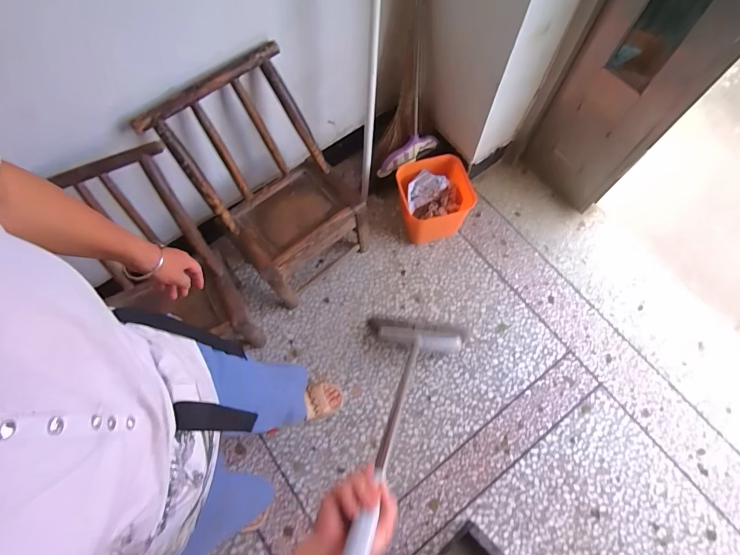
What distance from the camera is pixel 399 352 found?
1.299m

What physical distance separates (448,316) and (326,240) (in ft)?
1.623

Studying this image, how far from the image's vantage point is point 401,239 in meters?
1.440

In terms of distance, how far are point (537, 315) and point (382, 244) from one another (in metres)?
0.606

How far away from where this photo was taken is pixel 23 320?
222mm

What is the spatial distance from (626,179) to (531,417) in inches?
39.15

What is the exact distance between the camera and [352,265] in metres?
1.416

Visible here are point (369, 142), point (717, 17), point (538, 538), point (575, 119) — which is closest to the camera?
point (717, 17)

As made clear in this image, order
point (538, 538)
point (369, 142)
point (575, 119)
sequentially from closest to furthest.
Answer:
point (538, 538) < point (575, 119) < point (369, 142)

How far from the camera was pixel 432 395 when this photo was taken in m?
1.255

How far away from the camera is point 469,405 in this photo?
1.243m

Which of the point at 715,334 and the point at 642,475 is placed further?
the point at 715,334

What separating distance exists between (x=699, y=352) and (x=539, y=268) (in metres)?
0.569

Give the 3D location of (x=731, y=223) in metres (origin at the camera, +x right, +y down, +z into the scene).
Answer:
(1.450, -0.216, 1.539)

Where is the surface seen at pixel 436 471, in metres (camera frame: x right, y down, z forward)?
(0.205, 0.596, 1.180)

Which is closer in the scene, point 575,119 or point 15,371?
point 15,371

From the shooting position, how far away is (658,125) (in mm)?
1086

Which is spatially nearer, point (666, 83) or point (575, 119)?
point (666, 83)

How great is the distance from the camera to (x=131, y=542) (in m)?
0.337

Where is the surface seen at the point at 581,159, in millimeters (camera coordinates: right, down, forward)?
(723, -403, 1311)

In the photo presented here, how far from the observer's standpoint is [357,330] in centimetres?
133.4

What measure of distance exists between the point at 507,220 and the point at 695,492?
101.6cm

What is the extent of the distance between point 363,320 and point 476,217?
583 millimetres
